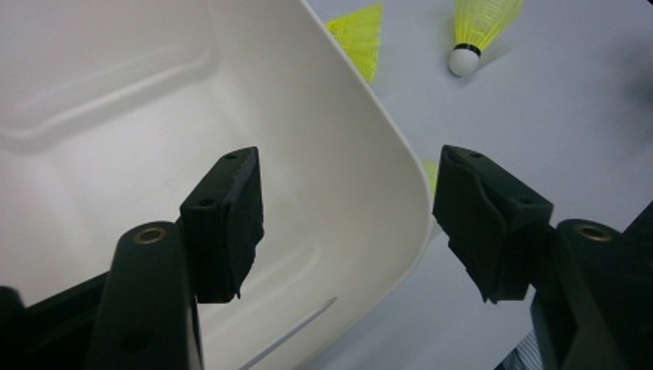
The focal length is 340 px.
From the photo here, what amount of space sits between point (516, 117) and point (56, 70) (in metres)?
0.405

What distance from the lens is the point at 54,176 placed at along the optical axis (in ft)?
0.788

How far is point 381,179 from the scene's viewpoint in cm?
16.0

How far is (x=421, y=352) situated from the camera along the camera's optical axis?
0.246 metres

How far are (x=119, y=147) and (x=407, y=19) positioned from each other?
29.9 centimetres

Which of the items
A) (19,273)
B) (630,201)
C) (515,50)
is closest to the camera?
(19,273)

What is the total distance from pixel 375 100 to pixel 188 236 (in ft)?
0.293

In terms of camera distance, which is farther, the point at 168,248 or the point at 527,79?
the point at 527,79

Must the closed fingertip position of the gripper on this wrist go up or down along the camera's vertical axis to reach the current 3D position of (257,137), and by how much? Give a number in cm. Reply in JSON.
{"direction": "up", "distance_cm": 4.1}

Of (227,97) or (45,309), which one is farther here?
(227,97)

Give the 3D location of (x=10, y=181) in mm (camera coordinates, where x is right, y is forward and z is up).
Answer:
(-223, 234, 3)

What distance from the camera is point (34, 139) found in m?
0.246

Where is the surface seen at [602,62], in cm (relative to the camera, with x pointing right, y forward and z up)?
(31.6, 37.9, 14.0)

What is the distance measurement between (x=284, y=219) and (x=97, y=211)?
13.3 cm

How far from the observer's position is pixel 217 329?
0.226 m

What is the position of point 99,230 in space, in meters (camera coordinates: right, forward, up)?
(-0.160, 0.234, -0.032)

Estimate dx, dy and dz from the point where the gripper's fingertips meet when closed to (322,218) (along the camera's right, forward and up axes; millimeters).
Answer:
(-13, 153, -24)

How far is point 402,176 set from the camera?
5.58 inches

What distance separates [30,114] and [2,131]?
21mm

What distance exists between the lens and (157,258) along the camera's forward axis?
6.7 centimetres

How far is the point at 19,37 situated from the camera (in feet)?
0.737

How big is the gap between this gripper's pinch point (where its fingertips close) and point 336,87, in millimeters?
68

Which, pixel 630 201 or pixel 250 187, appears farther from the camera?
pixel 630 201

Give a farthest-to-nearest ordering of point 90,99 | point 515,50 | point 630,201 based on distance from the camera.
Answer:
point 515,50
point 630,201
point 90,99

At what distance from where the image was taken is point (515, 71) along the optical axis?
0.352 metres

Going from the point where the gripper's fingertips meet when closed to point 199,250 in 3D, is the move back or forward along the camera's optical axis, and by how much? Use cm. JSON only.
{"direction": "back", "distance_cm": 3.5}

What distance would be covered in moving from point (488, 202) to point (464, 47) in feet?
0.934
